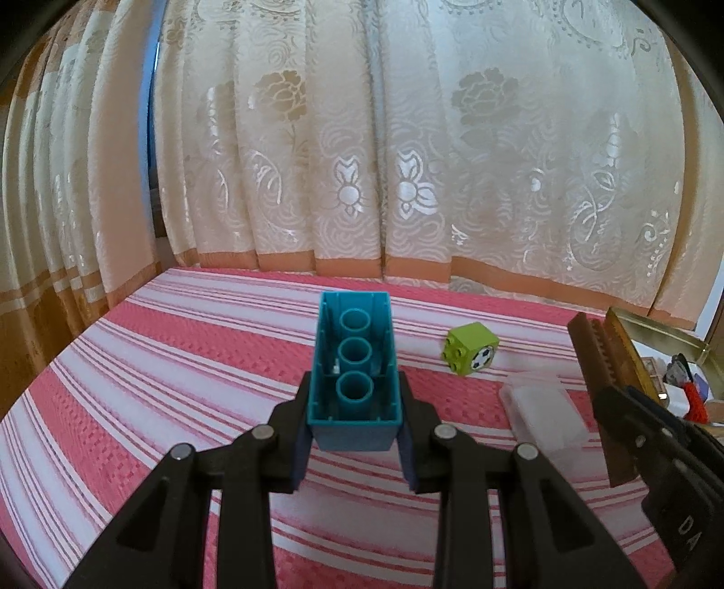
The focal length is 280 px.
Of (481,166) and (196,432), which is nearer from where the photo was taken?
(196,432)

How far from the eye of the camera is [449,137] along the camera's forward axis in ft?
0.948

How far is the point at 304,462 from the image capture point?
0.259ft

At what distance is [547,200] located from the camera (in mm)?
258

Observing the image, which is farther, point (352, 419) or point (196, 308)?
point (196, 308)

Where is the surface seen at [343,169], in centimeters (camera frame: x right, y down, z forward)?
(-1.2, -16.6, 29.7)

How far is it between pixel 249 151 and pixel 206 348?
257 mm

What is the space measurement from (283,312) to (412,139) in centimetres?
24.1

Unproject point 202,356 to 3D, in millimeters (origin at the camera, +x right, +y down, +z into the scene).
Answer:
(-147, 46, 238)

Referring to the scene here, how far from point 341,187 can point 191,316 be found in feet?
0.795

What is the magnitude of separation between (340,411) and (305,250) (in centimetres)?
31.6

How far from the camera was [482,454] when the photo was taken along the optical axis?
6.5cm

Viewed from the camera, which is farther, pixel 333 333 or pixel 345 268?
pixel 345 268

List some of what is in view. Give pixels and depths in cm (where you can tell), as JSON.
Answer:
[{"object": "long teal toy brick", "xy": [355, 358]}, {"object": "green toy cube", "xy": [472, 348], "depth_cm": 21.0}, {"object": "clear plastic case", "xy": [545, 410]}]

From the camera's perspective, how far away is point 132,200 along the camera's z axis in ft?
1.058

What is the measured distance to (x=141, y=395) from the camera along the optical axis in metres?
0.186

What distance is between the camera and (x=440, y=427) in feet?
0.254

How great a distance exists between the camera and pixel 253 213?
359 mm
